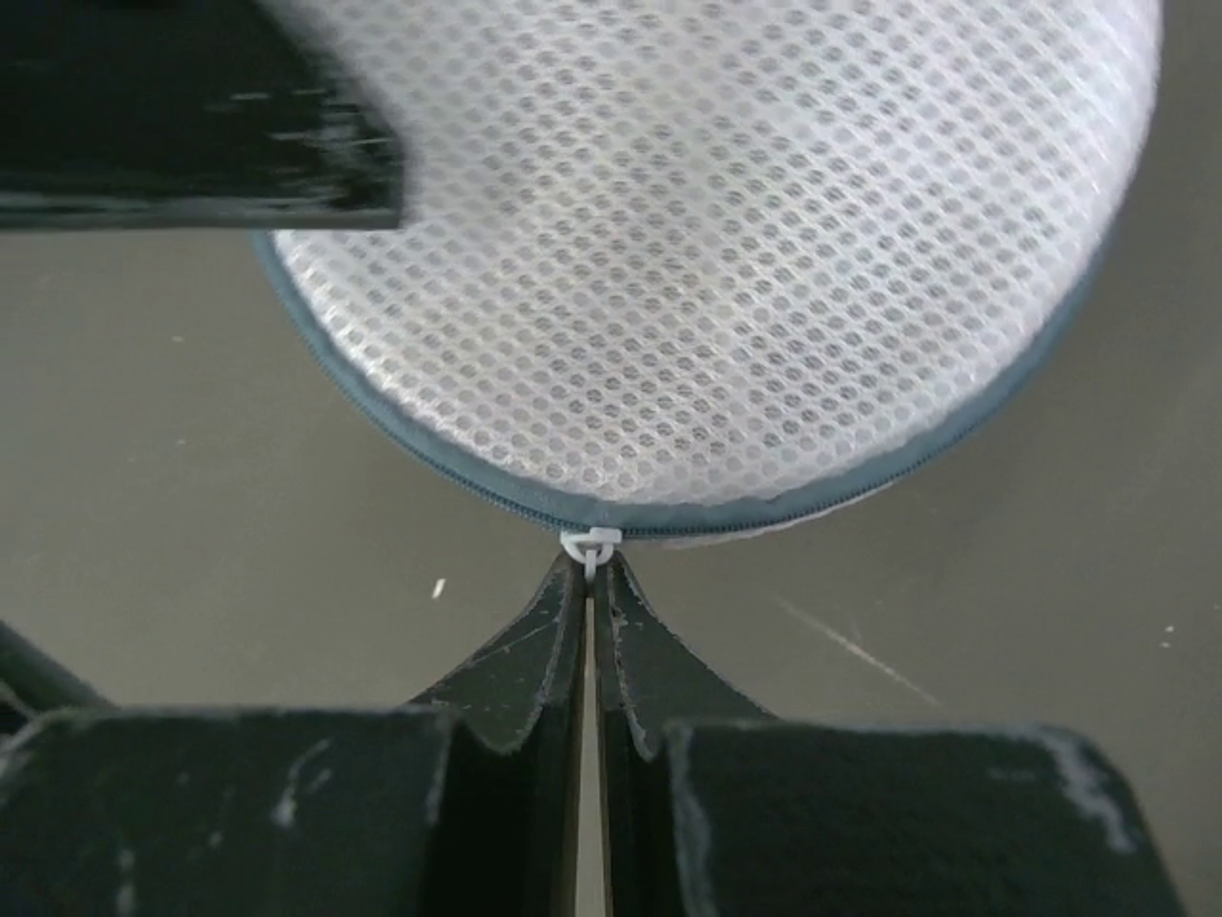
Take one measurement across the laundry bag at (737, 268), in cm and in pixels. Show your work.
Physical size ≈ 14.3 cm
Opposite edges: (268, 268), (1093, 268)
Size in the image = 1093 - 268 = 825 px
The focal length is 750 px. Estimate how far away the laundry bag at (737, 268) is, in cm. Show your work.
Distance from the camera = focal length × physical size / size in the image = 750 × 14.3 / 825 = 13.0 cm
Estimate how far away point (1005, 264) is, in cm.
12.7
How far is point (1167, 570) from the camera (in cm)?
23.6
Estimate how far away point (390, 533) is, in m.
0.279
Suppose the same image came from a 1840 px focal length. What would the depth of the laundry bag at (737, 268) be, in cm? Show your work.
Distance from the camera = focal length × physical size / size in the image = 1840 × 14.3 / 825 = 31.9 cm
